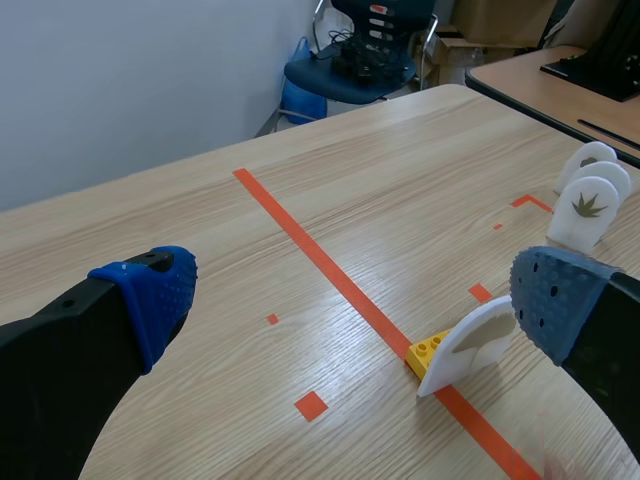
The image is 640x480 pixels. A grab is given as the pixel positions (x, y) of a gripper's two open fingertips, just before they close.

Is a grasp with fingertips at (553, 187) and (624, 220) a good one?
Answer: Yes

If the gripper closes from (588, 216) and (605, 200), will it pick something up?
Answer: Yes

